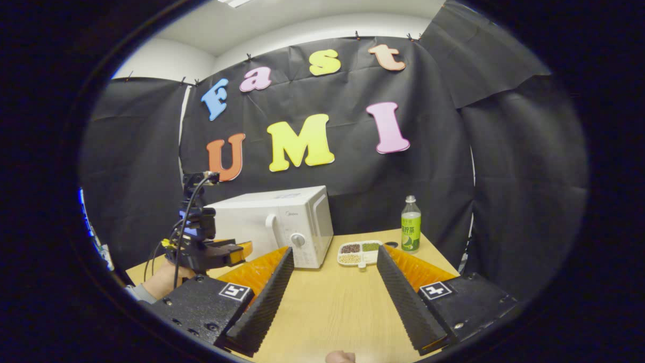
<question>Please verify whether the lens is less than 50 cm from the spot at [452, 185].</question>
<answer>No.</answer>
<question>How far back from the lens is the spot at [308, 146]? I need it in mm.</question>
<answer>Approx. 820 mm.</answer>
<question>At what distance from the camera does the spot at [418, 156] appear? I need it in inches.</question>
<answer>Approx. 28.1 in.</answer>
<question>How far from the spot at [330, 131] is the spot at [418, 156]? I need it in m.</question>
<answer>Approx. 0.454 m.</answer>
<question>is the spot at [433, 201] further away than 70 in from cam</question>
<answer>No.</answer>
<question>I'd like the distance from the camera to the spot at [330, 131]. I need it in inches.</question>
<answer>Approx. 31.4 in.</answer>
